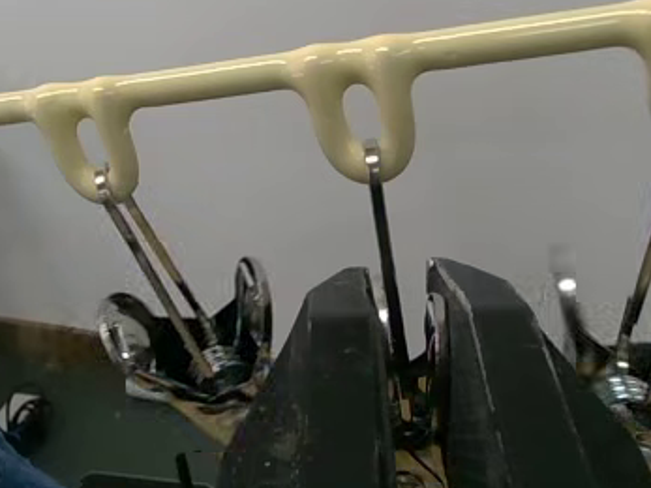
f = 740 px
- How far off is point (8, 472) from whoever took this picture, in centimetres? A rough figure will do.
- 23 centimetres.
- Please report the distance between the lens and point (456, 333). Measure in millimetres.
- 85 millimetres.
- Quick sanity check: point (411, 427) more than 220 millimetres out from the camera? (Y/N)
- N.
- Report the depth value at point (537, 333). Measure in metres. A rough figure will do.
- 0.08 metres.
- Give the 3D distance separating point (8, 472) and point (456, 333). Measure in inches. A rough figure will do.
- 8 inches.
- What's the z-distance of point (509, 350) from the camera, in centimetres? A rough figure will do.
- 8 centimetres.
